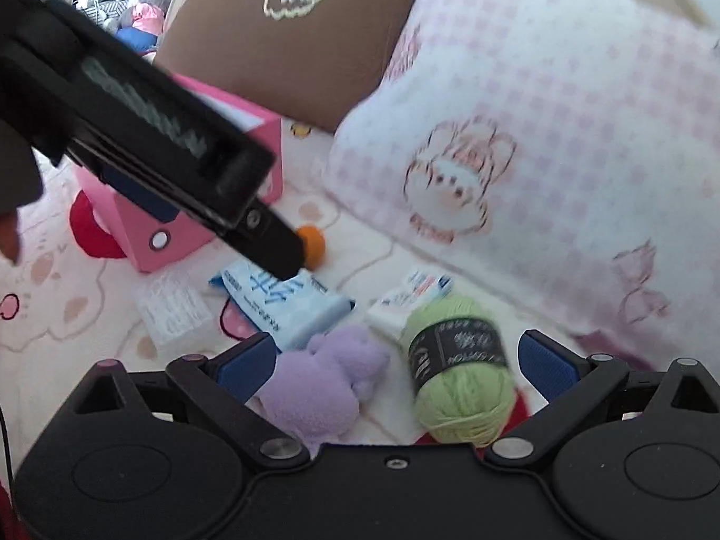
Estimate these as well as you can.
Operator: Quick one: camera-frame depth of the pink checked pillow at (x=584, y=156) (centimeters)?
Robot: 35 cm
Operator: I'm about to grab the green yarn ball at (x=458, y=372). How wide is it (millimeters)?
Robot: 67 mm
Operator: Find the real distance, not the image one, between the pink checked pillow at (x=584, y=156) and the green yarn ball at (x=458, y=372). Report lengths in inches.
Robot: 10 in
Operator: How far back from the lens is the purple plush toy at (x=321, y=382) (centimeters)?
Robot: 26 cm
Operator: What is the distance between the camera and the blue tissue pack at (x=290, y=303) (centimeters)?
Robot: 34 cm
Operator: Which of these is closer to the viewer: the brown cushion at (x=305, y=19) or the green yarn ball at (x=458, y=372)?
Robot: the green yarn ball
